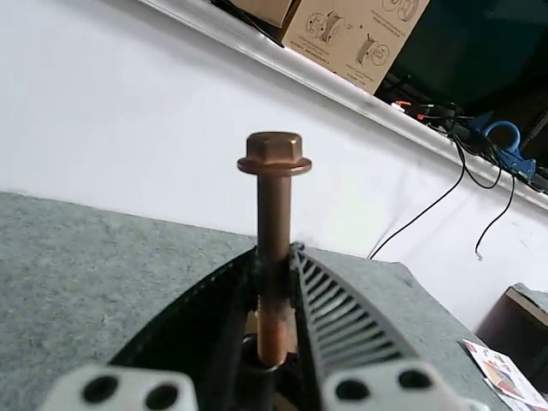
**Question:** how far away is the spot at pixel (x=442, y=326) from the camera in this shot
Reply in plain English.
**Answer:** Depth: 24.2 inches.

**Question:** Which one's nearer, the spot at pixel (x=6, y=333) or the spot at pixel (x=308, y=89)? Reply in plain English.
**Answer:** Pretty sure it's the spot at pixel (x=6, y=333).

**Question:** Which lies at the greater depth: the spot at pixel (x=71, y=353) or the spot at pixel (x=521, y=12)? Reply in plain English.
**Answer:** I'd go with the spot at pixel (x=521, y=12).

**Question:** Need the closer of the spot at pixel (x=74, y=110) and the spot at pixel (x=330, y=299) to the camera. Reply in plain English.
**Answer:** The spot at pixel (x=330, y=299) is closer.

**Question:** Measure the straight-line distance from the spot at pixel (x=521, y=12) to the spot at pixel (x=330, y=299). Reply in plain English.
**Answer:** It's about 36.3 inches.

